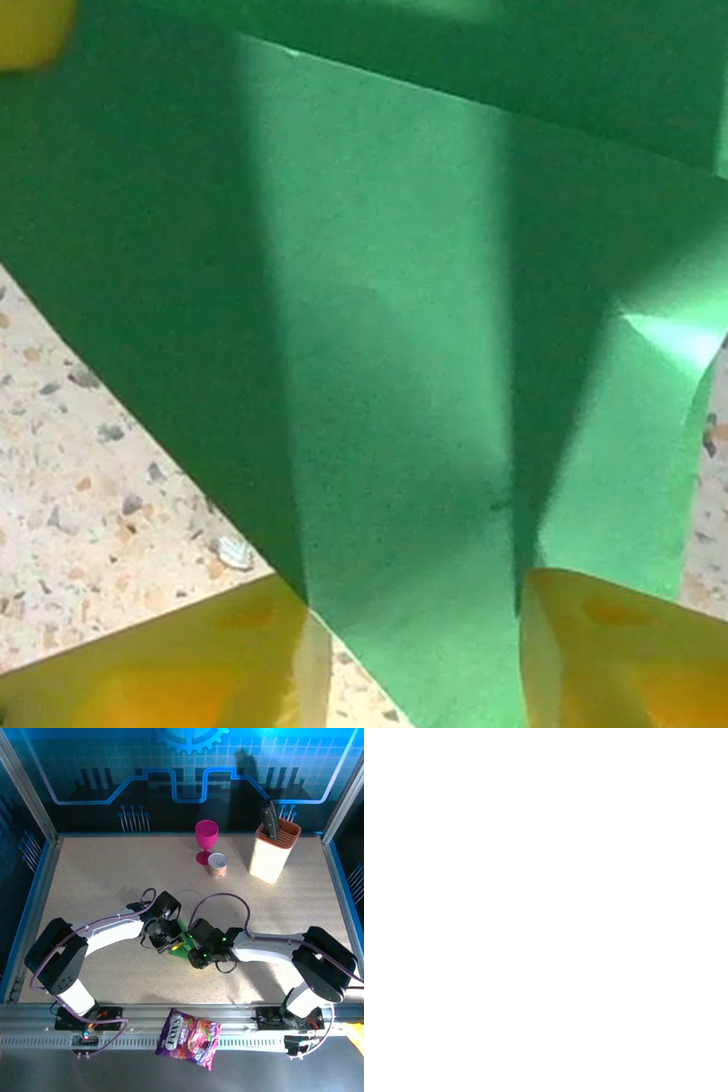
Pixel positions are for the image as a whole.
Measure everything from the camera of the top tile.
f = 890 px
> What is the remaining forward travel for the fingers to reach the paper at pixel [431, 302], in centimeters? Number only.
2.1
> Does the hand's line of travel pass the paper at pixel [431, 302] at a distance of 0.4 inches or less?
no
